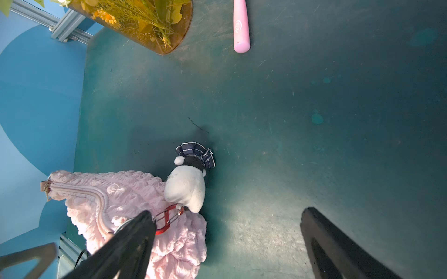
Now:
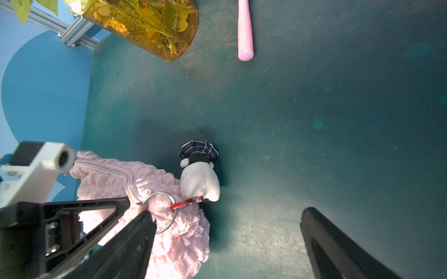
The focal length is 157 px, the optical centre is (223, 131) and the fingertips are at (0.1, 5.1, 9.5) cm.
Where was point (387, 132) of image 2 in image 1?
[389, 125]
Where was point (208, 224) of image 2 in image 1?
[204, 223]
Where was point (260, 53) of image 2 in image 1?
[257, 44]
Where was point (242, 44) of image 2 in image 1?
[238, 34]
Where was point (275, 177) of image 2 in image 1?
[273, 174]
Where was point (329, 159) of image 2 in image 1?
[328, 154]
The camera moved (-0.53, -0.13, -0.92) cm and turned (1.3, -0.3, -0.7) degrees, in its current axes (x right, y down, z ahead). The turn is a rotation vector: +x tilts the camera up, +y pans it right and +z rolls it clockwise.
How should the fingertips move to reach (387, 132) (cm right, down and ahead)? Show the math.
Match in image 1: (389, 125)
Lens distortion: small
Corrected for the turn = (389, 125) rotated by (-1.3, 0.3, 0.7) degrees = (391, 131)
Disparity in x = 391 - 387 = 4 px, too small to triangulate
Depth ≈ 17.1 cm
Right of the camera = (x - centre x) × depth / focal length = (387 - 223) × 17.1 / 157 = 17.9 cm
Down from the camera = (y - centre y) × depth / focal length = (132 - 131) × 17.1 / 157 = 0.1 cm
From the fingertips = (right, down, depth) - fingertips = (17.9, 0.1, 17.1) - (0.1, 5.1, 9.5) = (17.8, -5.0, 7.6) cm
Between the fingers? no
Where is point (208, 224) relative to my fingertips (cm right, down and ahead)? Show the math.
Match in image 1: (204, 223)
Lens distortion: small
Corrected for the turn = (204, 223) rotated by (-1.3, 0.3, 0.7) degrees = (203, 228)
Disparity in x = 203 - 208 = -5 px, too small to triangulate
Depth ≈ 25.1 cm
Right of the camera ≈ -2.4 cm
Down from the camera ≈ 14.0 cm
From the fingertips = (right, down, depth) - fingertips = (-2.4, 14.0, 25.1) - (0.1, 5.1, 9.5) = (-2.5, 8.9, 15.6) cm
Between the fingers? no
